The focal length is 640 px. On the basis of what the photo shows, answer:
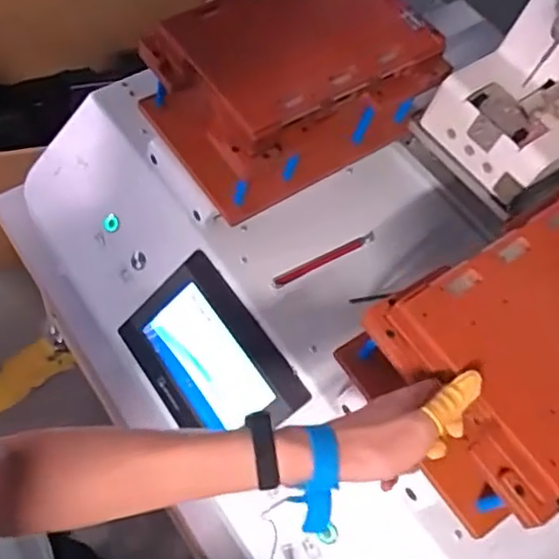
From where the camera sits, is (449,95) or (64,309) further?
(64,309)

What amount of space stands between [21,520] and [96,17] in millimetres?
1067

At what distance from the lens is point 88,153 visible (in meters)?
0.767

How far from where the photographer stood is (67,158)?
76.3 cm

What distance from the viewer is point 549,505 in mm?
494

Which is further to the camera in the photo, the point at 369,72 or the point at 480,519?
the point at 369,72

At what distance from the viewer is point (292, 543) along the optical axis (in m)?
0.654

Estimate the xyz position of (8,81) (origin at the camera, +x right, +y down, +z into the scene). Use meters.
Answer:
(-0.614, -0.451, 1.352)

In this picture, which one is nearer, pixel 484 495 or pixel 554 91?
pixel 484 495

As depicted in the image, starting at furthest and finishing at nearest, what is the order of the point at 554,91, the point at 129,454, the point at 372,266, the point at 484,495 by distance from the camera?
the point at 372,266 > the point at 554,91 > the point at 484,495 > the point at 129,454

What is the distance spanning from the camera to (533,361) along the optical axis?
20.28 inches

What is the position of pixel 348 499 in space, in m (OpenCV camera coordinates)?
(0.061, 0.207, 0.631)

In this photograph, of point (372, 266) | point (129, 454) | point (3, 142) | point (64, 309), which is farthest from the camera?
point (3, 142)

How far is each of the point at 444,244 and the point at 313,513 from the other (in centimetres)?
37.5

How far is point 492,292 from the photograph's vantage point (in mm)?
536

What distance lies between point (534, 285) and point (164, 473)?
0.325 metres

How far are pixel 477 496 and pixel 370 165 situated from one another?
1.263 ft

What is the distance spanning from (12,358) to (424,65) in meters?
0.984

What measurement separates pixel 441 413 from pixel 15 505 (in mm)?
309

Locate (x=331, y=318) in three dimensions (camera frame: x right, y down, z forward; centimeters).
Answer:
(5.0, 3.9, 67.5)

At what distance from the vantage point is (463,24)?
0.896m

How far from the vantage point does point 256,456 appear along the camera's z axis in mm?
466

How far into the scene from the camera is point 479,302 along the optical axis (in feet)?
1.729
